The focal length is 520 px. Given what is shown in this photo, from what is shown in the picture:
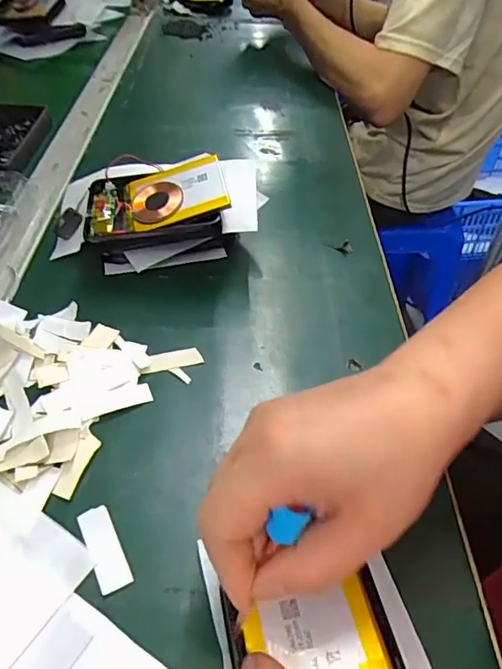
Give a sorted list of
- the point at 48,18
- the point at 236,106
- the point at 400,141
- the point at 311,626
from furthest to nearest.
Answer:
the point at 400,141 > the point at 48,18 > the point at 236,106 > the point at 311,626

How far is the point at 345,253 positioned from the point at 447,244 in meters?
0.75

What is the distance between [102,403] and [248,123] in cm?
44.2

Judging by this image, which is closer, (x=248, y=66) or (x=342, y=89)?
(x=342, y=89)

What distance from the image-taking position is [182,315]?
0.39 metres

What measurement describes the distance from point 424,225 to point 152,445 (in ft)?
2.91

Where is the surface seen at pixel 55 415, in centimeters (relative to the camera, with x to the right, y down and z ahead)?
(-11.8, 4.9, 31.3)

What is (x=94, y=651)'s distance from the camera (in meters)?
0.23

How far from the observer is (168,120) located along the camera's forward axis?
0.63 metres

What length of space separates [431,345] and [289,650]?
151mm

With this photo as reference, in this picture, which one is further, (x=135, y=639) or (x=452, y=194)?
(x=452, y=194)

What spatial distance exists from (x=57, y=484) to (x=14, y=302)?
165 mm

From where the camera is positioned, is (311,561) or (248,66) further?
(248,66)

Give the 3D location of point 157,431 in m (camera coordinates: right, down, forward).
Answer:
(-0.057, 0.060, 0.318)

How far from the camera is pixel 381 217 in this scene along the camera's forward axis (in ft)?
3.31

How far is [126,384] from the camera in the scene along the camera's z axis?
13.30 inches

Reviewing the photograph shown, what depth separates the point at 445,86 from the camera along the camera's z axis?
2.593 ft

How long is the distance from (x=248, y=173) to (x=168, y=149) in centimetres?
20.3

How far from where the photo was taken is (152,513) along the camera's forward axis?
10.96 inches

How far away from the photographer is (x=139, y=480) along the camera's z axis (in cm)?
29.3

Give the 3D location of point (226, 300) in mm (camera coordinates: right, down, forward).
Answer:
(-20, -27, 407)

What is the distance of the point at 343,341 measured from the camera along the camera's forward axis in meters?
0.38

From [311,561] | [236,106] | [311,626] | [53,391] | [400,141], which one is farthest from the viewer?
[400,141]
